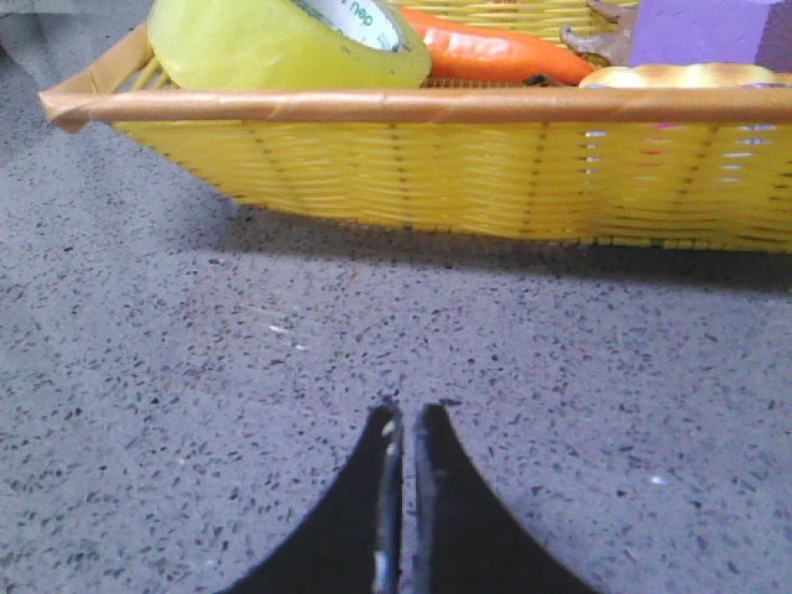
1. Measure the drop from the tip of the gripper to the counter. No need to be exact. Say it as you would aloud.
four centimetres
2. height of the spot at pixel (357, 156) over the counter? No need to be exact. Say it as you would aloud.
five centimetres
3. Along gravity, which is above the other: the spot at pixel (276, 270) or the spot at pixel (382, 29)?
the spot at pixel (382, 29)
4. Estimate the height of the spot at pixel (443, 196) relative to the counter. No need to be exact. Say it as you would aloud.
three centimetres
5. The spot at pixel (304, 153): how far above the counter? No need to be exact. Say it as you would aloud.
five centimetres
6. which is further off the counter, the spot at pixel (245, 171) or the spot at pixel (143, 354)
the spot at pixel (245, 171)
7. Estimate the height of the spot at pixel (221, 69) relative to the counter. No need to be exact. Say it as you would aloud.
six centimetres
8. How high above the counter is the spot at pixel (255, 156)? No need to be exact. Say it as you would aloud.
four centimetres
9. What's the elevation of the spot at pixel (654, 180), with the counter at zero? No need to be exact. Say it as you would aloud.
four centimetres
